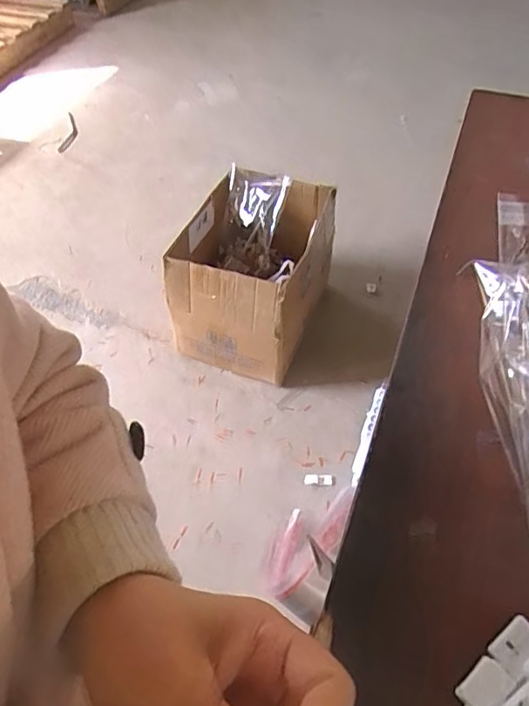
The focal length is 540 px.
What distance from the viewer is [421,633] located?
0.307 meters

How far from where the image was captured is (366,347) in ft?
4.338

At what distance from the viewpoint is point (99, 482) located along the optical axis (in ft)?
0.994

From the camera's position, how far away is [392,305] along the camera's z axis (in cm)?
143.5

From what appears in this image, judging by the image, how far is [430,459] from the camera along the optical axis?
1.230ft

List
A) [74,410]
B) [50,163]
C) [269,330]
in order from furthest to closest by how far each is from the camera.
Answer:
[50,163], [269,330], [74,410]

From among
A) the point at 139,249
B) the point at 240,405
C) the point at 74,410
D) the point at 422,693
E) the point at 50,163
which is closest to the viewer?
the point at 422,693

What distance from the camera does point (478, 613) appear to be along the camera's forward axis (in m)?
0.313

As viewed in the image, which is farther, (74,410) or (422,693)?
(74,410)

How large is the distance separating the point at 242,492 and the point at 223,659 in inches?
34.68

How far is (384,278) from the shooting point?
1.470 metres

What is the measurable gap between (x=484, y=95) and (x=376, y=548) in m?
0.605

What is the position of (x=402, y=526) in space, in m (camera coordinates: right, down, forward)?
(0.086, 0.108, 0.343)

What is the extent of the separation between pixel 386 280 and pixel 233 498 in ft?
2.423

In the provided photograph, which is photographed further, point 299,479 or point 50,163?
point 50,163

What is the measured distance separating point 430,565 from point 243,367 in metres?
0.937

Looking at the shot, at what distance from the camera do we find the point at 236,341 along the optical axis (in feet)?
3.873

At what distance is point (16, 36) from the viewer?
2311 millimetres

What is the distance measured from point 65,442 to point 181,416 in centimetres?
90.1

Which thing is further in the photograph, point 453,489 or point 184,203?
point 184,203

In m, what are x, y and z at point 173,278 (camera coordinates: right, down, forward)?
(-0.192, -0.159, 1.126)

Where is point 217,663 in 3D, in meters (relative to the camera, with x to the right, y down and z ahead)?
(-0.020, 0.129, 0.227)

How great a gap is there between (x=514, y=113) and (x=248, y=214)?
2.297ft
